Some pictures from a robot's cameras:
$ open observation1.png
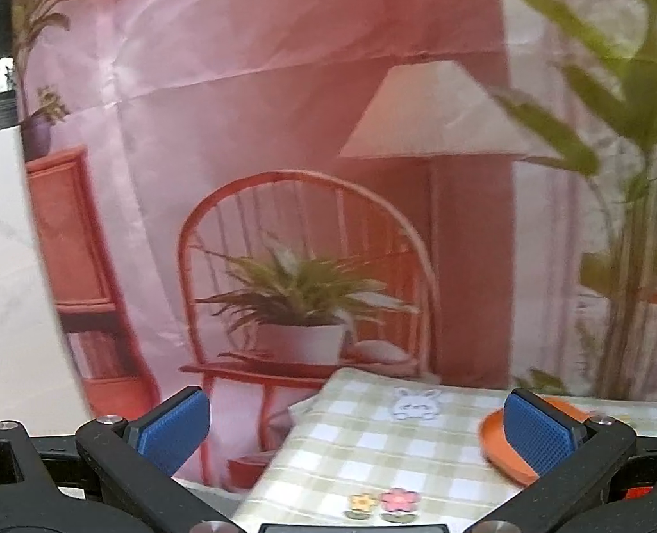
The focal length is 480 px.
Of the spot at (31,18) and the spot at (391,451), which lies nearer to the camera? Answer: The spot at (391,451).
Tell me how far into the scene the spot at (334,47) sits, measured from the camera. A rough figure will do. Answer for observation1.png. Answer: Roughly 22 inches.
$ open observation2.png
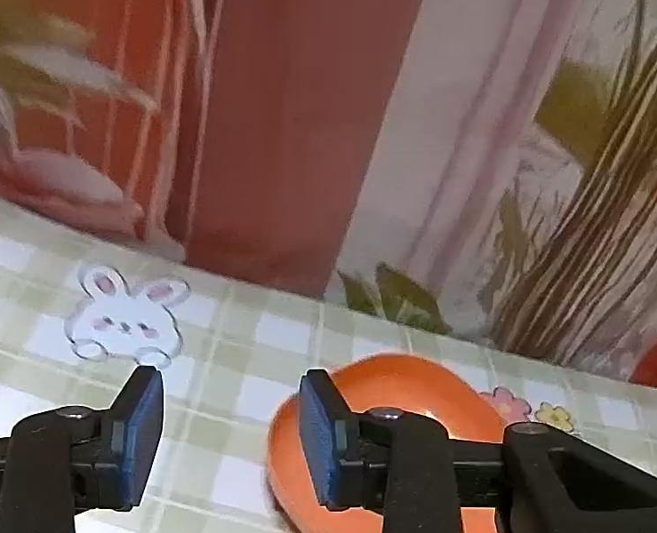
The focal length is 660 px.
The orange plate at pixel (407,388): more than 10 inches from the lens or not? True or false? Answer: True.
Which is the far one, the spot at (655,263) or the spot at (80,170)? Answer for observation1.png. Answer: The spot at (80,170).
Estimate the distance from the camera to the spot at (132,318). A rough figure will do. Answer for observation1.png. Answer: Roughly 32 inches.
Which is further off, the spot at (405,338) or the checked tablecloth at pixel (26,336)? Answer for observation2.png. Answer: The spot at (405,338).
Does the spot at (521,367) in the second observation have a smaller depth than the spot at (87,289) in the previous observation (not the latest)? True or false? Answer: True.
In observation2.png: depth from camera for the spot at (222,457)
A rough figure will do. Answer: Roughly 13 inches.
